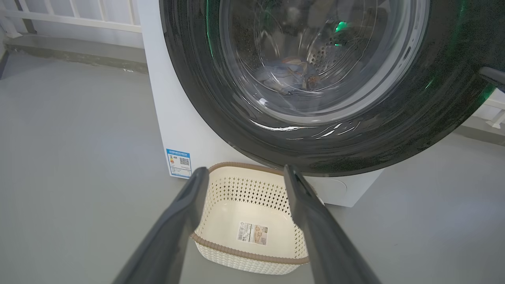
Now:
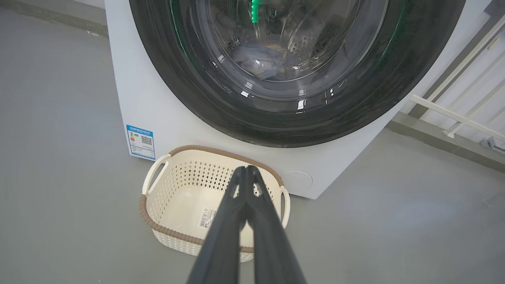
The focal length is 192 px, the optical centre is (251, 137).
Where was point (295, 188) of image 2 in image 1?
[330, 197]
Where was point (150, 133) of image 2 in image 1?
[187, 154]
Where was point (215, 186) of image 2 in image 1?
[249, 199]
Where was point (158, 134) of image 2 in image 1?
[193, 156]
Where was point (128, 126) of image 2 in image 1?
[167, 150]
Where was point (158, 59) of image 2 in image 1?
[191, 89]
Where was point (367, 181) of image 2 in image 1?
[407, 184]
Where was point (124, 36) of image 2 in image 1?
[161, 73]
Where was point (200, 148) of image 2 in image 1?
[233, 165]
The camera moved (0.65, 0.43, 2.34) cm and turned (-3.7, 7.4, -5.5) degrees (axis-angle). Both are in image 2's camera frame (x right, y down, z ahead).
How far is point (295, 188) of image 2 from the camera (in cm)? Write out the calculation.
In image 1: (330, 197)
Lens distortion: small
Corrected for the turn = (330, 197) rotated by (3.7, -7.4, 5.5) degrees = (296, 187)
Shift in x = 296 - 295 = 1 px, too small to triangulate
Estimated depth ≈ 57.1 cm
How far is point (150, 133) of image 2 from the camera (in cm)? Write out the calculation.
In image 1: (187, 154)
Lens distortion: small
Corrected for the turn = (187, 154) rotated by (3.7, -7.4, 5.5) degrees = (157, 134)
Shift in x = 157 - 150 = 7 px, too small to triangulate
Estimated depth ≈ 46.9 cm
